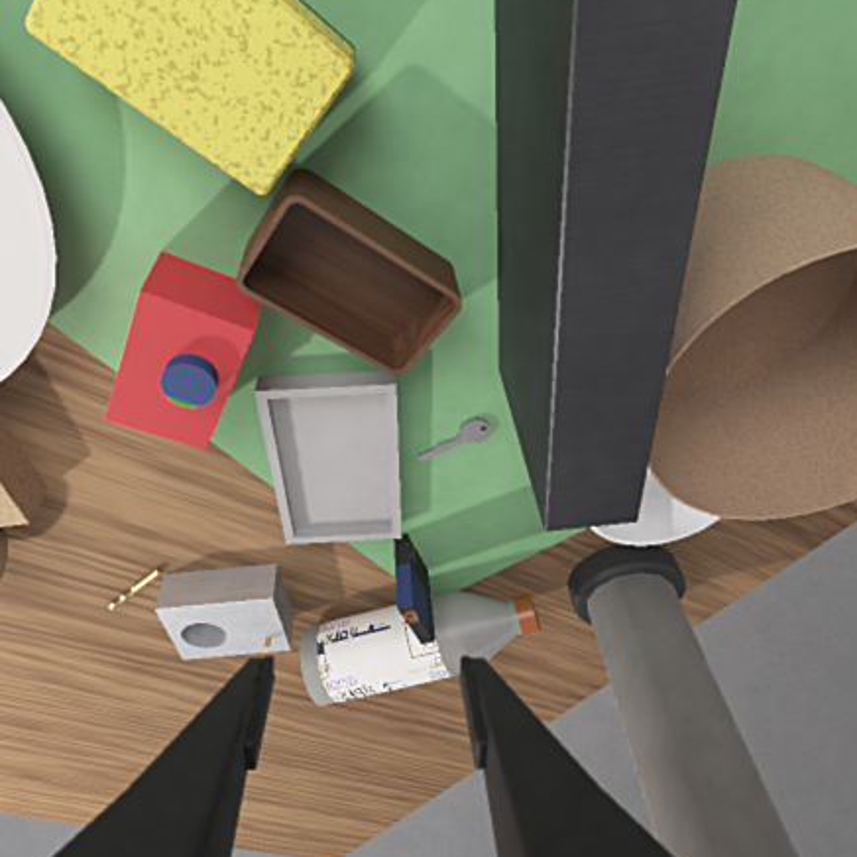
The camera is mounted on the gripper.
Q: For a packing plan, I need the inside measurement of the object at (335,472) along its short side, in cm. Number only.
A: 7
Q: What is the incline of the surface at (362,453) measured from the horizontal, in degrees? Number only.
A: 0
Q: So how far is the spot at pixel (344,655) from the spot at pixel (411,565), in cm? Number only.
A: 10
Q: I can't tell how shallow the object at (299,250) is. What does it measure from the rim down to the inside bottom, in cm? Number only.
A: 3
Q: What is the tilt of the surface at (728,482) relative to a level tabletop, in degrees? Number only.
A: 89
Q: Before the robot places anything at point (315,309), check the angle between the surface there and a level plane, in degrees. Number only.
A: 90
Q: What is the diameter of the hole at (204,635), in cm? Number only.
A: 4
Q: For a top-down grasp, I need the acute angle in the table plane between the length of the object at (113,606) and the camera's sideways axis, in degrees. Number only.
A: 41
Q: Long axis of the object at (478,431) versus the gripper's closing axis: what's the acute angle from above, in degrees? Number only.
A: 44
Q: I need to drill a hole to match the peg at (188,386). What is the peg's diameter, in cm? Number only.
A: 3
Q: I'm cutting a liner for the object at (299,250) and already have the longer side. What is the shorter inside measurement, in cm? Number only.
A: 5
